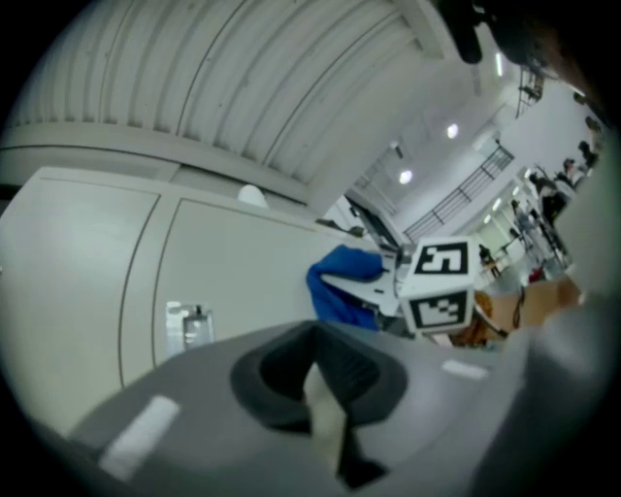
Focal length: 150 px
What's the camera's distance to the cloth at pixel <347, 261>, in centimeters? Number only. 19.0
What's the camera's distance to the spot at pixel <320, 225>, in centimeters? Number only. 36.2
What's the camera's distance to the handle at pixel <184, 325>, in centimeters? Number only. 9.8
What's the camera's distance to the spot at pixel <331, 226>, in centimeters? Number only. 42.1
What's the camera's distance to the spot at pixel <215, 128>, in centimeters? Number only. 76.7
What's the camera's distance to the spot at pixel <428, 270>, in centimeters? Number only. 11.4
